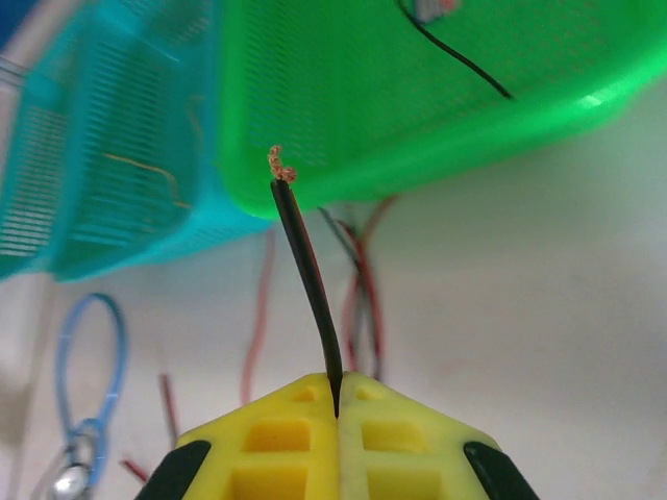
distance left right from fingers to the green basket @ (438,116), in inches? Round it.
right: 3 inches
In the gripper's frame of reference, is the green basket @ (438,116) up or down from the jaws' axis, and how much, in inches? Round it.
up: 1 inch
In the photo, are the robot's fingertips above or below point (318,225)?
below
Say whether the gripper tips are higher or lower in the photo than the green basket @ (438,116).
lower
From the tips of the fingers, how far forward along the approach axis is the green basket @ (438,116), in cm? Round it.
approx. 23 centimeters
